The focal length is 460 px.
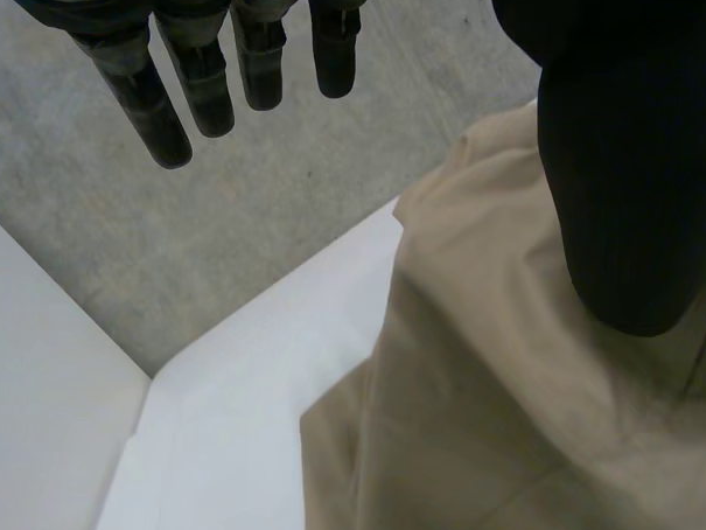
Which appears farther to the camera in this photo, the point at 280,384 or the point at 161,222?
the point at 161,222

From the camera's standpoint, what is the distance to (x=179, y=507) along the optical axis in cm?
33.4

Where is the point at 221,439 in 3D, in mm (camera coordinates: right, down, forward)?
(-111, 147, 381)

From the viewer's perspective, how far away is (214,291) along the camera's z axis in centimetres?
65.5

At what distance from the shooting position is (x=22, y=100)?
542 mm

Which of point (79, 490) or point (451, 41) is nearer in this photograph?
point (79, 490)

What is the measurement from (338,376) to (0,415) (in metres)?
0.289

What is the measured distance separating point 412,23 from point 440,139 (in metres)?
0.163

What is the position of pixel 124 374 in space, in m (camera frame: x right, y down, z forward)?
(-0.298, 0.143, 0.590)

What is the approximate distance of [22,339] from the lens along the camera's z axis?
0.462m

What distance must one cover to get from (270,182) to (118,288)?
0.254 meters

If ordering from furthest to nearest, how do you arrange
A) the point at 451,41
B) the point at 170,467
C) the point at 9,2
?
1. the point at 451,41
2. the point at 9,2
3. the point at 170,467

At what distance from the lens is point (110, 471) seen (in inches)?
17.52

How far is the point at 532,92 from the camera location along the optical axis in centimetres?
70.8

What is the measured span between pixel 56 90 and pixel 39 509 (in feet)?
1.516

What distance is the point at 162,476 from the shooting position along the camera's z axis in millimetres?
387

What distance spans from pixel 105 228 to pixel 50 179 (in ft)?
0.280

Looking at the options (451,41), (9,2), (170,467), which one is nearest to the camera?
(170,467)

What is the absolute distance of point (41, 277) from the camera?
1.853 ft

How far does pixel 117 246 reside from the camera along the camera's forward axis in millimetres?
608

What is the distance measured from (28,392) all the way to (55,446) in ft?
0.193

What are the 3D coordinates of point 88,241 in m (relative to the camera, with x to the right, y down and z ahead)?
(-0.349, -0.032, 0.598)
